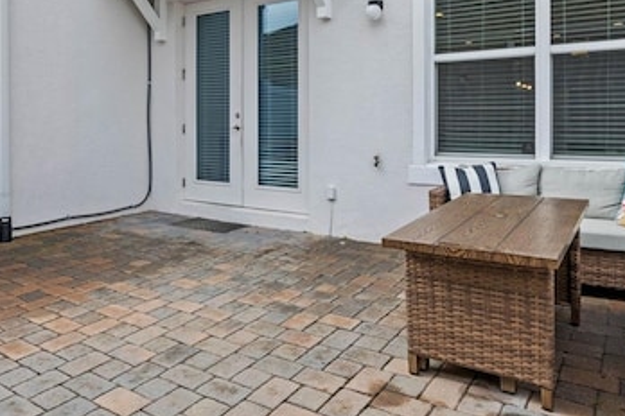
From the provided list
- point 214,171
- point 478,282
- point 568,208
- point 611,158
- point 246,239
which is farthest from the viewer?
point 214,171

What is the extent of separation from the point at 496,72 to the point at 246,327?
2.85 meters

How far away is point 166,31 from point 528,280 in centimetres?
514

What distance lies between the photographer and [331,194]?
513cm

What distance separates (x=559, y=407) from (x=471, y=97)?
2.77 m

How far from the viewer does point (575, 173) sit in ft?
12.9

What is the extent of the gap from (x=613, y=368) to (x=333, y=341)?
129cm

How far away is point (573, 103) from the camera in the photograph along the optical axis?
4134 millimetres

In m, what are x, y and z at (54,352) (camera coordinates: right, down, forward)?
(-1.27, 0.70, 2.69)

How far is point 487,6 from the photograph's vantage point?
4320mm

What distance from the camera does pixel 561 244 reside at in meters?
2.25

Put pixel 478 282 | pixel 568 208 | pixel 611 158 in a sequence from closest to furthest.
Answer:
1. pixel 478 282
2. pixel 568 208
3. pixel 611 158

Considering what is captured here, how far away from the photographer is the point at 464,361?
2476mm

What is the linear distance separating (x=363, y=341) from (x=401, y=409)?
65 centimetres

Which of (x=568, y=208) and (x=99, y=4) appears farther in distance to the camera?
(x=99, y=4)

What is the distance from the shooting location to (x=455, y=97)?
4570mm

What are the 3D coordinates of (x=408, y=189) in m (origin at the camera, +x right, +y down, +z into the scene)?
(0.81, -0.18, 4.74)

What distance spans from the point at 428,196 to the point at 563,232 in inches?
77.2

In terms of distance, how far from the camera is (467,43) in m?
4.44

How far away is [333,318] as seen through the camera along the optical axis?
10.6ft

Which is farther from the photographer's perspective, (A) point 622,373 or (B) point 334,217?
(B) point 334,217

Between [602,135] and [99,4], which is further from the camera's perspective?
[99,4]

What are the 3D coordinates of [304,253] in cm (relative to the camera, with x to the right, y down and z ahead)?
(-8, 36, 462)
